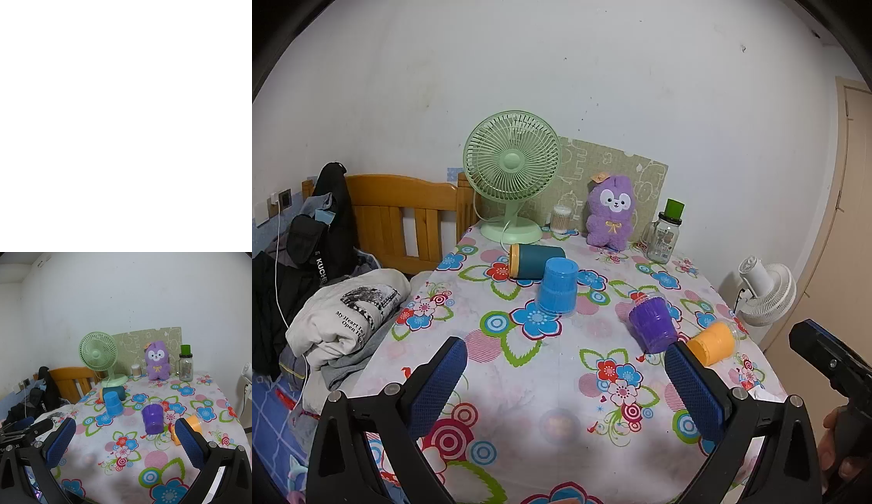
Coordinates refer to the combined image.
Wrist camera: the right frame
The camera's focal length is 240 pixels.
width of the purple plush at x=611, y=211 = 131 millimeters
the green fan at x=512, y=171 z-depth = 470 millimeters
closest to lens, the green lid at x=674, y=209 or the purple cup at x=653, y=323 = The purple cup
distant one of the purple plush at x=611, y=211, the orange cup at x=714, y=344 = The purple plush
